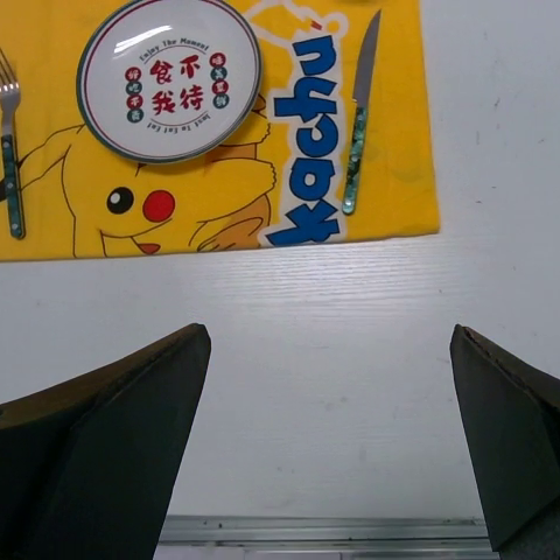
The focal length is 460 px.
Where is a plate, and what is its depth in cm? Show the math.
Pixel: (169, 70)
Opposite edges: (77, 81), (260, 81)
Apparent size = 260 - 77 = 183 px
Physical size ≈ 19.9 cm
Depth = focal length · physical size / apparent size = 460 · 19.9 / 183 = 50.0 cm
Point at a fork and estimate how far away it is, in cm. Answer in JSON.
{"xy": [9, 90], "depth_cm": 50.7}
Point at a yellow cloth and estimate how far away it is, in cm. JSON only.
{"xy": [71, 174], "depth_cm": 48.6}
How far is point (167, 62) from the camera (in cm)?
49.8
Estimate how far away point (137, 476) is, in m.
0.101
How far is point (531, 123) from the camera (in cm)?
46.4
